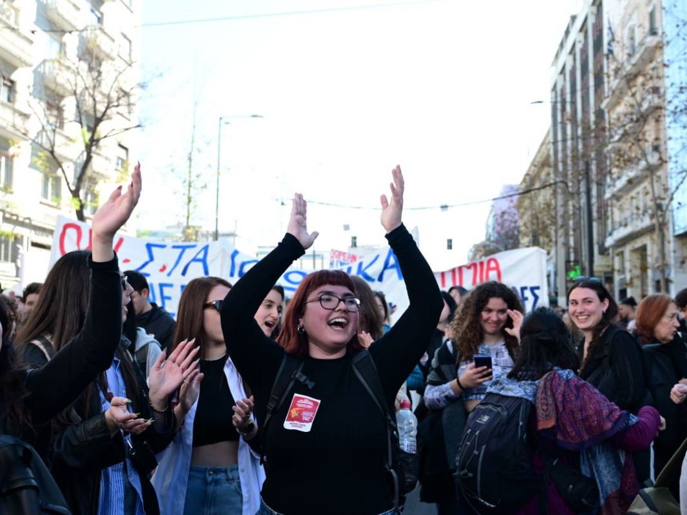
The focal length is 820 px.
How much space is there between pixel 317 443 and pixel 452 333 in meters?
2.69

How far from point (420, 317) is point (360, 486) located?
736 millimetres

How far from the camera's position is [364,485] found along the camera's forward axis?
3.09m

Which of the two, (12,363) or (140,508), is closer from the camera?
(12,363)

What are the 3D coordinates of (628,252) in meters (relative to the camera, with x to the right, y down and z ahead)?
(14.40, -0.27, 41.28)

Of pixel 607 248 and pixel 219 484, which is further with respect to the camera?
pixel 607 248

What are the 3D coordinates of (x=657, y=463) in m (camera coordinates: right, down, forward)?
(2.42, 1.59, 6.31)

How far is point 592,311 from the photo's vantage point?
5.33 metres

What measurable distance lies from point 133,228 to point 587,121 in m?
19.8

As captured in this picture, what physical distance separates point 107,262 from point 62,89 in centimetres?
2947

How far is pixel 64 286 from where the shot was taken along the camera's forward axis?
348 cm

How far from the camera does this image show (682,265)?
26666 mm

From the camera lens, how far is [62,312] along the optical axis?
3.46 meters

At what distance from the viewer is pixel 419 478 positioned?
17.4 ft

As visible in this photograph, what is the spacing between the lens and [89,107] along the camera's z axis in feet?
87.6

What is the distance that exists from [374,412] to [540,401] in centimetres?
158

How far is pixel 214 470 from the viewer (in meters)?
4.15

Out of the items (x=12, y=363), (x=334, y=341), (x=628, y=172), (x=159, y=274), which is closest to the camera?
(x=12, y=363)

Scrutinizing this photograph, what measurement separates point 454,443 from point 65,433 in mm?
2739

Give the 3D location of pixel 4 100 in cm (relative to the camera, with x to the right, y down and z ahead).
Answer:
(-1110, -513, 2695)

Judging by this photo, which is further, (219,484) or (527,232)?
(527,232)

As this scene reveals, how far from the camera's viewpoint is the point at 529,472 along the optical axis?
4366mm

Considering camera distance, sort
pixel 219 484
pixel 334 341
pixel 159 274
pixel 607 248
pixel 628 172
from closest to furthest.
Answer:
pixel 334 341, pixel 219 484, pixel 159 274, pixel 628 172, pixel 607 248
